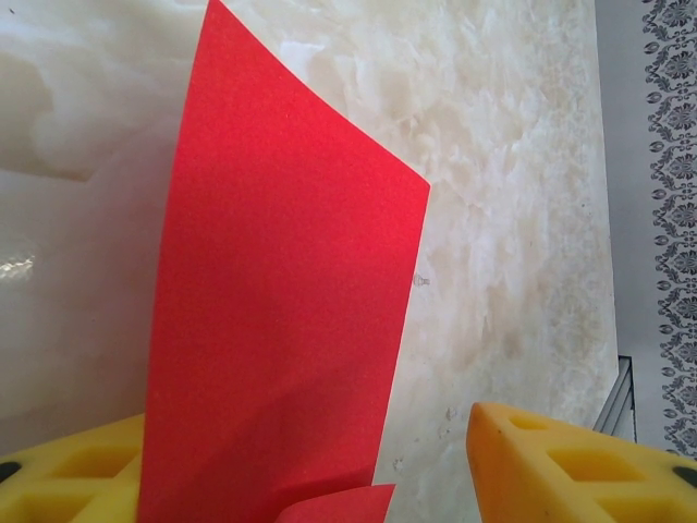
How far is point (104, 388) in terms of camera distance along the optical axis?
0.310 feet

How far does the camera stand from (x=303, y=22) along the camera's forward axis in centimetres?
14.2

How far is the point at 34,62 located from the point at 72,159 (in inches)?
0.78

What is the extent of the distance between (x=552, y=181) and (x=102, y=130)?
336 millimetres

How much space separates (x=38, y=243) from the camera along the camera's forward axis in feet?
0.28

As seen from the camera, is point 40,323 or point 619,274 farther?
point 619,274

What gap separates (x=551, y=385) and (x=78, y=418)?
0.33 metres

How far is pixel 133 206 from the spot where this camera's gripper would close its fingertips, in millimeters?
69

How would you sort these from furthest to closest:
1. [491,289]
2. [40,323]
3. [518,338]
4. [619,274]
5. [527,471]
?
[619,274] > [518,338] > [491,289] > [40,323] > [527,471]

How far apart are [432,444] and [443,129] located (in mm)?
151

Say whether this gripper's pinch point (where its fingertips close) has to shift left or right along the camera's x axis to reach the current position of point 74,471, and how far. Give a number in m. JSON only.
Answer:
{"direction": "left", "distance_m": 0.044}

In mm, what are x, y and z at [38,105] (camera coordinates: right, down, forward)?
(-62, -33, 86)

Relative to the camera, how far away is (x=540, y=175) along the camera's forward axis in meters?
0.32

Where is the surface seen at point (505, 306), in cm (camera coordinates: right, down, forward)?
(10.2, 2.6, 26.5)

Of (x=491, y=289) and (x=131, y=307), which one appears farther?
(x=491, y=289)

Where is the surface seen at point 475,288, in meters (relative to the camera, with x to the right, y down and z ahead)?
(0.073, 0.012, 0.234)

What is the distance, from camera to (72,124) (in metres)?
0.09

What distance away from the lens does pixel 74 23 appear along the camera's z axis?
0.300ft

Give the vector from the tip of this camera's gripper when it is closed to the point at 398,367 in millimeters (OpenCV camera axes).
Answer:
(23, 8, 84)

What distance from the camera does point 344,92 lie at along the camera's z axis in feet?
0.51

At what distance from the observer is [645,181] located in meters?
0.54

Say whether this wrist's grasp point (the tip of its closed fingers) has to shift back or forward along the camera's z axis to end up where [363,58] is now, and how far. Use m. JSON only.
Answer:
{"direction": "forward", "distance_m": 0.072}

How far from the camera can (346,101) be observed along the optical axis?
0.517 feet

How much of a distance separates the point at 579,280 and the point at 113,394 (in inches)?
16.20

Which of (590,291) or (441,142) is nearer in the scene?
(441,142)

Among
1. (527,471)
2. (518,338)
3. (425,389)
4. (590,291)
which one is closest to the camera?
(527,471)

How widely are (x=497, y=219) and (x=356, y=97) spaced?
0.14 m
